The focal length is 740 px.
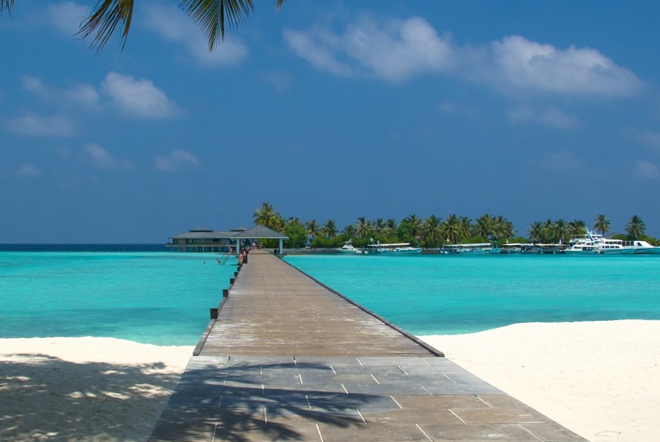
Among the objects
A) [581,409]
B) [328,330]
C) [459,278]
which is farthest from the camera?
[459,278]

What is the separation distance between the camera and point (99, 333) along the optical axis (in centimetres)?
1650

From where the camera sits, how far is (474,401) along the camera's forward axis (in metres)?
6.77

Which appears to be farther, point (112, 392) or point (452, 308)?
point (452, 308)

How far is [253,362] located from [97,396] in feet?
7.99

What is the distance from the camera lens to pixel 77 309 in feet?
73.3

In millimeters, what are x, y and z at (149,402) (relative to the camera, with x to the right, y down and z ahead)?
(-1633, 1643, 6581)

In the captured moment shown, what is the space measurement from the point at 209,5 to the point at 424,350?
5.36m

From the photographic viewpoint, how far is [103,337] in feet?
45.2

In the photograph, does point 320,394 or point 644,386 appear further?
point 644,386

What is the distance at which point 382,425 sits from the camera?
5.83 m

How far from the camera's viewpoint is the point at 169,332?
16347mm

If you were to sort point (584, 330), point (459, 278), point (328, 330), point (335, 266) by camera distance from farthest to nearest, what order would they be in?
point (335, 266) → point (459, 278) → point (584, 330) → point (328, 330)

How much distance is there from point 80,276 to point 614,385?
3844 cm

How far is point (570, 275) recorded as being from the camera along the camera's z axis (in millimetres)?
53919

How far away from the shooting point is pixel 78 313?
2111 centimetres

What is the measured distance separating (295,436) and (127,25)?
123 inches

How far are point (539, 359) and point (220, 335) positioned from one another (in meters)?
4.56

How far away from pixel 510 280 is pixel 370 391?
37814 millimetres

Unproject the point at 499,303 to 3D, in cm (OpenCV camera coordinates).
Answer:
(584, 288, 2728)

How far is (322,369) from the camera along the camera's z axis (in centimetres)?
840

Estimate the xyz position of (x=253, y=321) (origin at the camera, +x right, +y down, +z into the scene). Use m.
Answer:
(-1.40, 1.83, 13.41)

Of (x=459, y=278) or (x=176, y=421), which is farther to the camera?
(x=459, y=278)
